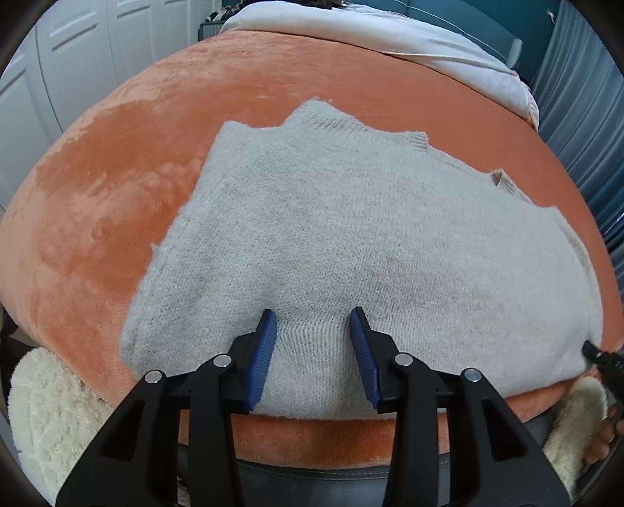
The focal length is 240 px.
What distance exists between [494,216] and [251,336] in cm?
24.3

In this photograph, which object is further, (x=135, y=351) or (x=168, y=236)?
(x=168, y=236)

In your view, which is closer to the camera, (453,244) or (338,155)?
(453,244)

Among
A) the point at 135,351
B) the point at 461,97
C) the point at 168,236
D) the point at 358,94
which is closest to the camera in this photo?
the point at 135,351

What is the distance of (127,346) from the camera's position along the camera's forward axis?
0.279 feet

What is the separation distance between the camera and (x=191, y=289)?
0.11 meters

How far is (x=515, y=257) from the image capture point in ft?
0.53

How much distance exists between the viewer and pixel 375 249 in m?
0.14

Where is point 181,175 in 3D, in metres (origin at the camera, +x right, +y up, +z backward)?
(-0.112, 0.067, -0.178)

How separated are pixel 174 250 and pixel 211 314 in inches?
1.56

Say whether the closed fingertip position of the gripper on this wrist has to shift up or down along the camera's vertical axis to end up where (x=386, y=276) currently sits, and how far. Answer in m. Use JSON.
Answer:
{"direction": "up", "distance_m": 0.021}

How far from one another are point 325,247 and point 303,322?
0.04 metres

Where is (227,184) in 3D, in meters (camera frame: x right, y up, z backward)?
(-0.054, 0.044, -0.145)

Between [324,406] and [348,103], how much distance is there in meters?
0.35

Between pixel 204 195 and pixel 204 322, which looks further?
pixel 204 195

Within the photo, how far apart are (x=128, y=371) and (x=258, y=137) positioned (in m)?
0.20

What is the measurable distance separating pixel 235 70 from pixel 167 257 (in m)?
0.40

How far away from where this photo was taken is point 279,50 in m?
0.43

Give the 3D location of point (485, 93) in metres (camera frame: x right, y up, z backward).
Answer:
(0.849, 0.777, -0.738)

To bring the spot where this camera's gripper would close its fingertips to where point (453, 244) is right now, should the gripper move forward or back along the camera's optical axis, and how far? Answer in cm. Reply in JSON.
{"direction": "forward", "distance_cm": 2.2}

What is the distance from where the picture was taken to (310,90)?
0.991 feet

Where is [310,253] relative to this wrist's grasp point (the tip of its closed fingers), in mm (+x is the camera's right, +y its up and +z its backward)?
(-1, 34, -4)

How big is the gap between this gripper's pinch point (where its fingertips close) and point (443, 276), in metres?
0.09

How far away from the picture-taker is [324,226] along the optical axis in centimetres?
14.5

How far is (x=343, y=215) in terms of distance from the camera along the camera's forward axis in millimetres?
150

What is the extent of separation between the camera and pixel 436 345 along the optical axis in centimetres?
11.6

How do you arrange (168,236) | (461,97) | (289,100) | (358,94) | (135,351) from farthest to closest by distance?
(461,97) → (358,94) → (289,100) → (168,236) → (135,351)
